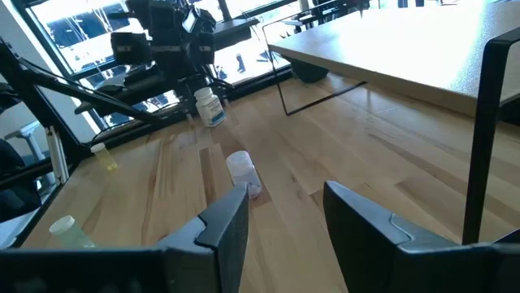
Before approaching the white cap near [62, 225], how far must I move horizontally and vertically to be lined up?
Shift it 26.8 cm left and 15.3 cm down.
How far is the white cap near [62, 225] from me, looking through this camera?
32.9 cm or so.
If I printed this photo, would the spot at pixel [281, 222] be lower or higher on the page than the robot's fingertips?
In the photo, the spot at pixel [281, 222] appears lower than the robot's fingertips.
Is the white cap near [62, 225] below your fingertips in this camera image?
Yes.
